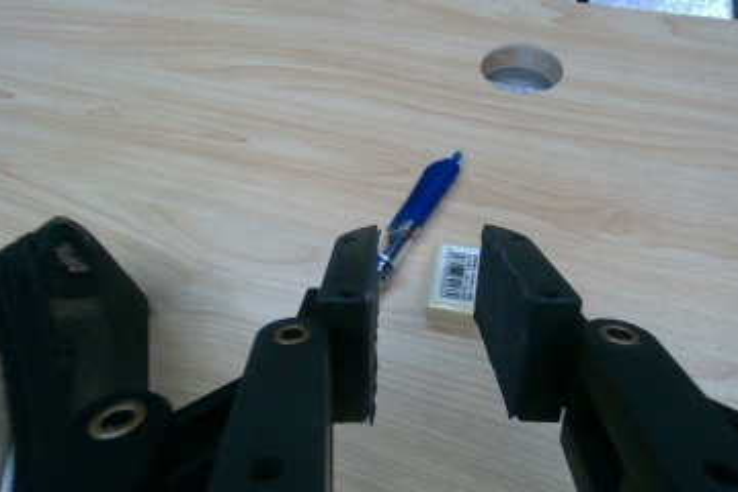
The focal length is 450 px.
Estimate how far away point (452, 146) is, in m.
0.244
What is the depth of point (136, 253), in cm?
21.7
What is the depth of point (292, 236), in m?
0.217
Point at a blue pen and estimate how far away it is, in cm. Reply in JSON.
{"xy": [441, 173], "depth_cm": 22.1}
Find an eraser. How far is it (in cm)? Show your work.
Location: (449, 300)
Opposite edges: (450, 327), (455, 247)
Size in pixels = sqrt((455 - 450)^2 + (327 - 247)^2) = 80 px
True size ≈ 3.4 cm
Depth = focal length * true size / size in pixels = 450 * 3.4 / 80 = 19.1 cm
